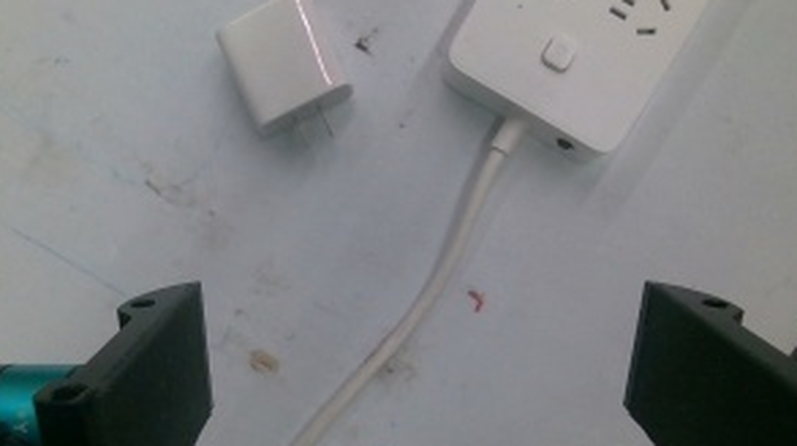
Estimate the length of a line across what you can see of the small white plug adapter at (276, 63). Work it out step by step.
Physical span ≈ 4.2 cm
Endpoints: (239, 81), (325, 42)
Span in pixels = √((325 − 239)² + (81 − 42)²) = 94 px
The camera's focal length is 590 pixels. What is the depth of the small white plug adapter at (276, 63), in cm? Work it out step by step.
Distance = focal length × physical span ÷ span in pixels = 590 × 4.2 ÷ 94 = 26.4 cm
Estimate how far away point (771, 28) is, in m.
0.272
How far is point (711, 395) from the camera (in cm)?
8.9
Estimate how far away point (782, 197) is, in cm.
28.0
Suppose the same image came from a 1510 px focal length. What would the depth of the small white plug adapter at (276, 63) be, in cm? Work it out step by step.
Distance = focal length × physical span ÷ span in pixels = 1510 × 4.2 ÷ 94 = 67.5 cm
